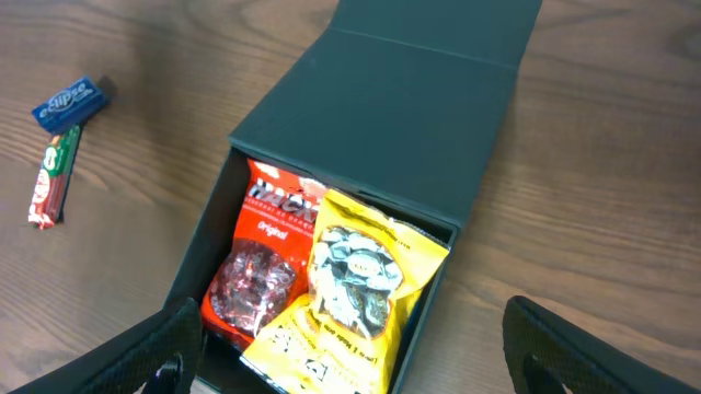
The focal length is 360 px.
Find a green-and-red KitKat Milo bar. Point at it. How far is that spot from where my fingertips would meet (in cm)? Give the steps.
Where the fingertips would meet: pixel (346, 325), depth ≈ 9.5 cm
Green-and-red KitKat Milo bar: pixel (59, 154), depth ≈ 43.3 cm
Ahead = object depth - fingertip depth = 43.3 - 9.5 = 33.8 cm
Right of the fingertips ≈ -35.3 cm
Down from the fingertips ≈ -8.5 cm
Distance = √(ahead² + right² + down²) = √(33.8² + (-35.3)² + (-8.5)²) = 49.6 cm
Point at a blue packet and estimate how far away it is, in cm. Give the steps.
Location: (79, 100)
Edge pixels: (41, 126), (98, 88)
Span in the image = √((98 - 41)² + (126 - 88)²) = 69 px
True span ≈ 7.7 cm
Depth = focal length · true span / span in the image = 360 · 7.7 / 69 = 40.2 cm
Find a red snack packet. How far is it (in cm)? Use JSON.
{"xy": [259, 282], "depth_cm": 29.9}
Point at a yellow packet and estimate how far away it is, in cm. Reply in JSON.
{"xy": [322, 350], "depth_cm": 25.8}
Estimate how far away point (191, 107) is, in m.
0.417
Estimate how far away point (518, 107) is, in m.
0.322
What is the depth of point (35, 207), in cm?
42.1
